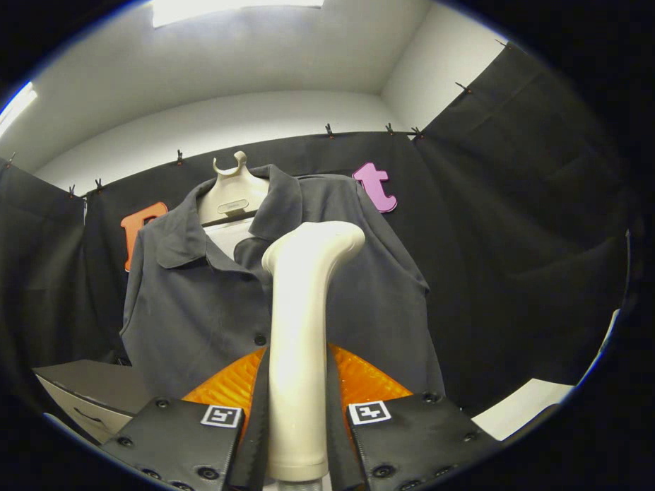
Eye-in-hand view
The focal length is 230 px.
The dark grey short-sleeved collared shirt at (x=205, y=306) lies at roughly 0.272 m from the camera.
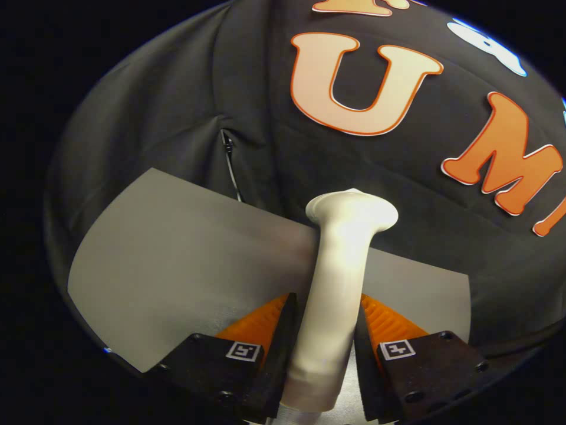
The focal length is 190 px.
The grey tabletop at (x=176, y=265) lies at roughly 0.176 m from the camera.
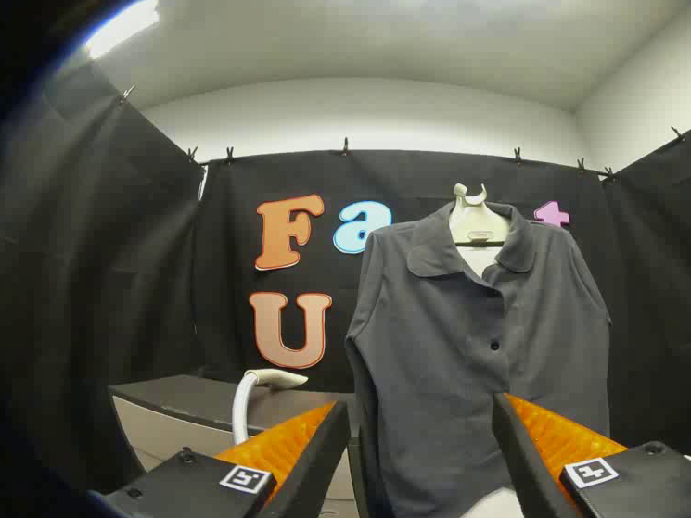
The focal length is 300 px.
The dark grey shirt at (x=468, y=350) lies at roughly 0.435 m from the camera.
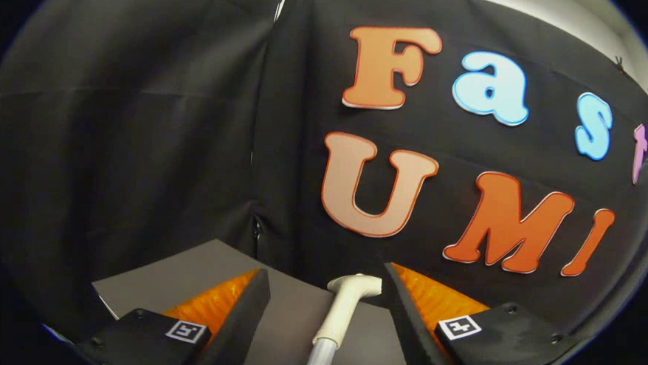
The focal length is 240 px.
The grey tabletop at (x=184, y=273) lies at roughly 0.372 m from the camera.
